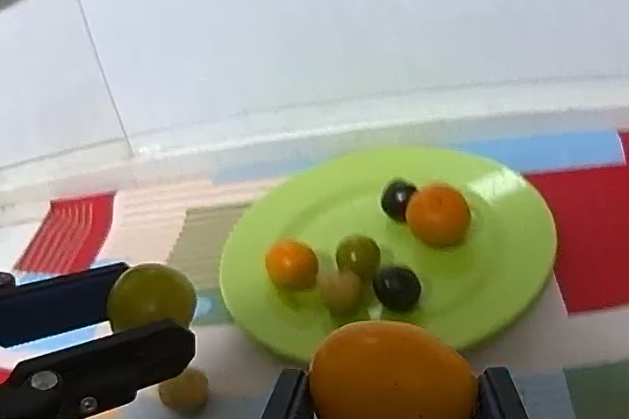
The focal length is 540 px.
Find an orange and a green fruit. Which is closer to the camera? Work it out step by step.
Orange: pixel (396, 395), depth ≈ 10.3 cm
Green fruit: pixel (148, 293), depth ≈ 14.6 cm
Depths: 10.3 < 14.6
Answer: orange
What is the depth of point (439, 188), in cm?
34.8
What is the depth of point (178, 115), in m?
0.44
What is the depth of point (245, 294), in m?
0.33
